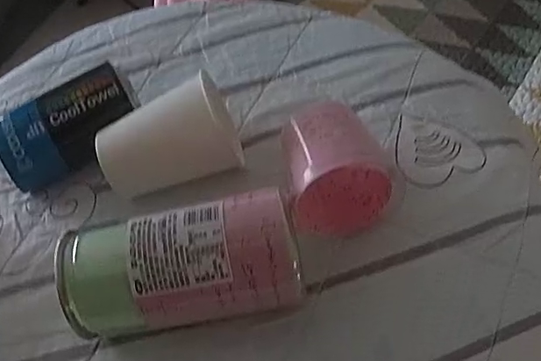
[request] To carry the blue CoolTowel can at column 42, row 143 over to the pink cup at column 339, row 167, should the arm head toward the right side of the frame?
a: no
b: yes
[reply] b: yes
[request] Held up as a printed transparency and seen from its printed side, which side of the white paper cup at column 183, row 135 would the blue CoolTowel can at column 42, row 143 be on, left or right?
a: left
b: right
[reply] a: left
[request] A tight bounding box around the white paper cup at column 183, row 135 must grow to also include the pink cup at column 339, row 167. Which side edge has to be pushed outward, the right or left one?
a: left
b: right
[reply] b: right
